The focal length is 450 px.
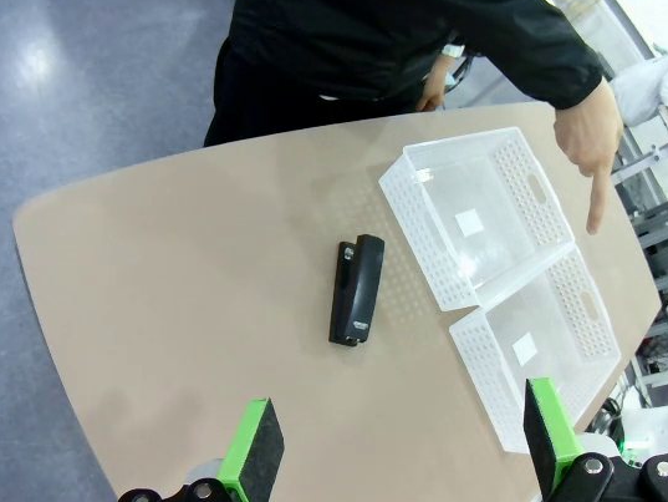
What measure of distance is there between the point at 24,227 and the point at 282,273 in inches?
10.69

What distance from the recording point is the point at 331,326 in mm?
477

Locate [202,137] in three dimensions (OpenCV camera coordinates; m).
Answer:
(-0.462, -0.397, 1.504)

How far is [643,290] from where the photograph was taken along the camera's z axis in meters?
0.91

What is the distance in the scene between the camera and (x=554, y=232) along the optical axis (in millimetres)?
678

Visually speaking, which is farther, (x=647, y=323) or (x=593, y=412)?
(x=647, y=323)

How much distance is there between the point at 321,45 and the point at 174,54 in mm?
1259

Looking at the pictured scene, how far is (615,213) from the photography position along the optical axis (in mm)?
946

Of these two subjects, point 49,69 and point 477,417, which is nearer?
point 477,417

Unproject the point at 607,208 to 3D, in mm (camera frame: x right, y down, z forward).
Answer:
(647, -107, 934)

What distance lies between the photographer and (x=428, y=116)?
2.246ft

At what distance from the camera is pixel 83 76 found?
53.44 inches

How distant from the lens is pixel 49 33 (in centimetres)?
133.1

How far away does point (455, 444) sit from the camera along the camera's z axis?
507 mm

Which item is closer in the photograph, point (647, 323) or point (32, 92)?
point (647, 323)

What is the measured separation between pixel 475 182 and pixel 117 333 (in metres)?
0.56

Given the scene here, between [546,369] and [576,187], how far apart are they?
0.45 meters
